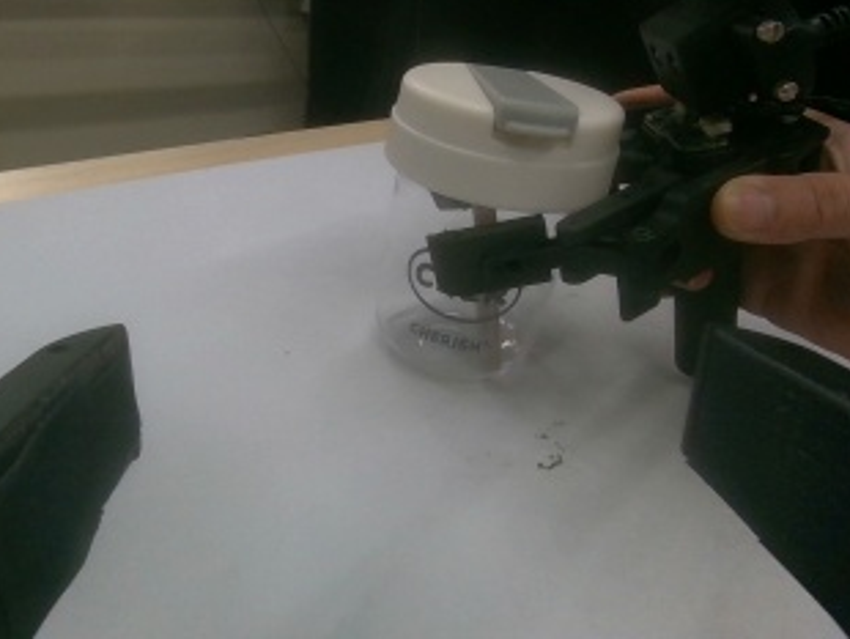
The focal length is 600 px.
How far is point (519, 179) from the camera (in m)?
0.186
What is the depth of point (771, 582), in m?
0.189
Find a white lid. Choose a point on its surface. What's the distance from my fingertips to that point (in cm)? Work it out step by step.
Where the fingertips would meet: at (399, 349), depth ≈ 11.4 cm
White lid: at (503, 135), depth ≈ 18.2 cm
Ahead = object depth − fingertip depth = 18.2 − 11.4 = 6.8 cm
Right of the fingertips ≈ 3.8 cm
Down from the fingertips ≈ -6.1 cm
Total distance = √(ahead² + right² + down²) = √(6.8² + 3.8² + (-6.1)²) = 9.9 cm
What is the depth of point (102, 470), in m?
0.080
